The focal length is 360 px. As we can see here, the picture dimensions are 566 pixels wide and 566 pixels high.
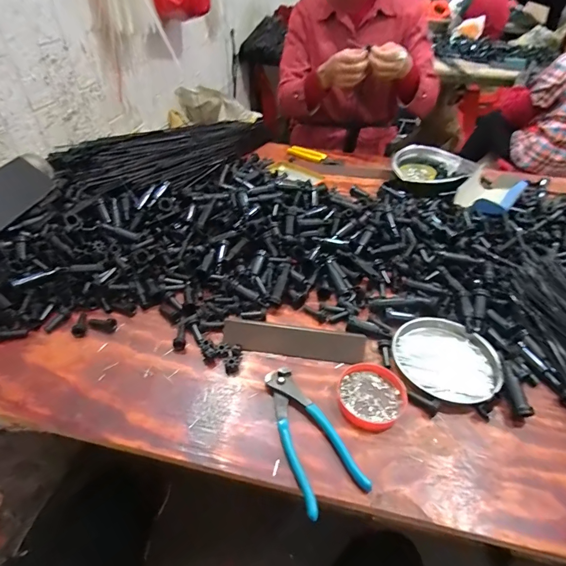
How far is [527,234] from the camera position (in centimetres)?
66.9

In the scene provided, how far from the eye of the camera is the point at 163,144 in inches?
35.26

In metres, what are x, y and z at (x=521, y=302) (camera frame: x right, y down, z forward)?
(0.366, 0.031, 0.558)

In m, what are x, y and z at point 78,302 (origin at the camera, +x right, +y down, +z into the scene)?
(-0.302, 0.029, 0.536)

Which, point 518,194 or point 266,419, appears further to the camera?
point 518,194

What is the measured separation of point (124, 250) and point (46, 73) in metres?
0.50

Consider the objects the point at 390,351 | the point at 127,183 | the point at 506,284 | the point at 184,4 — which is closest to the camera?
the point at 390,351

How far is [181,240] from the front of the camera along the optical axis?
655mm

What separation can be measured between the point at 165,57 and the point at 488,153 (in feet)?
5.88

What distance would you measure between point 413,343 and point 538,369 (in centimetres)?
16.1

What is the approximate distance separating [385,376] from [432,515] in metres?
0.16

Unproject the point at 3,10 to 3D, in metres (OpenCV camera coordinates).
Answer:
(-0.520, -0.507, 0.677)

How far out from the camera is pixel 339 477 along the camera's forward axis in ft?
1.24

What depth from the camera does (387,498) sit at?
1.195 feet

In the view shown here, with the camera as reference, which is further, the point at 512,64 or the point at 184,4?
the point at 512,64

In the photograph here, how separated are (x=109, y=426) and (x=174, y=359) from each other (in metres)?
0.11

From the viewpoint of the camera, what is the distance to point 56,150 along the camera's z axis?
841 millimetres

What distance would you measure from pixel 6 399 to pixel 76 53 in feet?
2.70

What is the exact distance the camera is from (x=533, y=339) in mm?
511

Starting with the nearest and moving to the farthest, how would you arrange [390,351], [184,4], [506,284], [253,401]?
1. [253,401]
2. [390,351]
3. [506,284]
4. [184,4]

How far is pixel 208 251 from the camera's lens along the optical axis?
60.4 centimetres

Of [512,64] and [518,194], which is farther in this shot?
[512,64]

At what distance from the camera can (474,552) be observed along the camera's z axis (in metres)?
1.05
